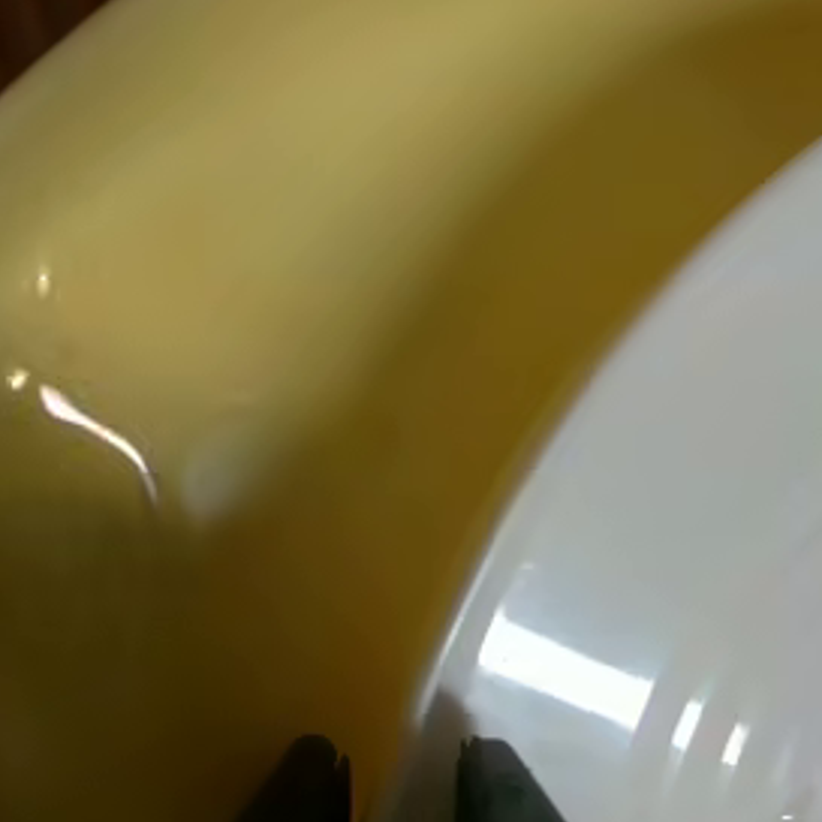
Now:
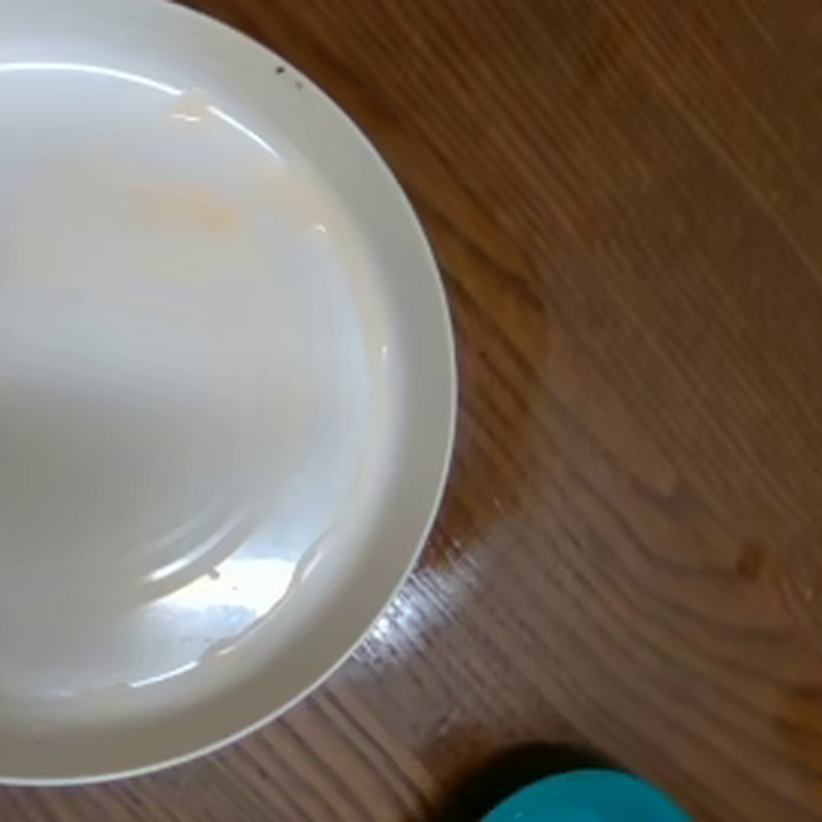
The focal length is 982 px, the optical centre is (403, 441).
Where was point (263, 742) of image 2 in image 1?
out of view
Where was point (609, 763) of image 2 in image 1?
out of view
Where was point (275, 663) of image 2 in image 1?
out of view
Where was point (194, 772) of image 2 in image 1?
out of view
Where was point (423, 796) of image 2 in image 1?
out of view
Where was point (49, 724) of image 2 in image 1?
out of view
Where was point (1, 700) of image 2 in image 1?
out of view
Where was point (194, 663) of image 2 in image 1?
out of view
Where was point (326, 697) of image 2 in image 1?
out of view
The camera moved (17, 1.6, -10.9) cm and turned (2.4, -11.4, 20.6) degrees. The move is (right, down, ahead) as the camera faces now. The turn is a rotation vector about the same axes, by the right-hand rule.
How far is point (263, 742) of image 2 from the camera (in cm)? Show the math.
Match in image 1: out of view, so can't triangulate
Estimated depth ≈ 27.1 cm
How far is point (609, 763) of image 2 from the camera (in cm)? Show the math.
Match in image 1: out of view, so can't triangulate
Estimated depth ≈ 30.9 cm
